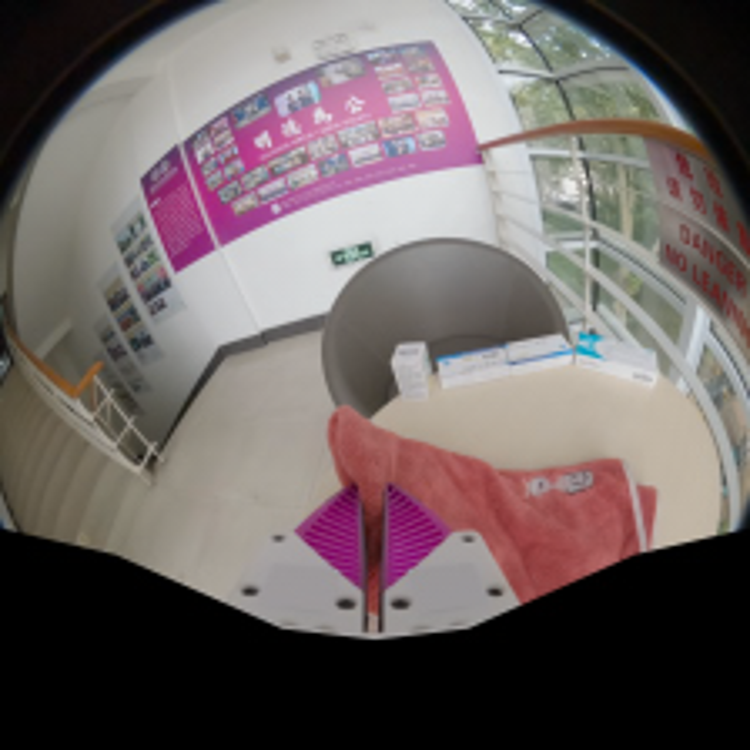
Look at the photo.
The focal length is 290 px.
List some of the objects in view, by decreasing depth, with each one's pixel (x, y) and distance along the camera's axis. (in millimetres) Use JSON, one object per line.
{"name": "green exit sign", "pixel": [356, 252], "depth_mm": 2125}
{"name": "purple wall poster", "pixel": [169, 192], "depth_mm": 1750}
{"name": "gray chair", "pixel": [450, 296], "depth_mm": 984}
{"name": "small white box", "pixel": [483, 363], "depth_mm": 424}
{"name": "small white box", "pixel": [527, 356], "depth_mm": 403}
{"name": "small white box", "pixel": [410, 366], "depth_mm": 401}

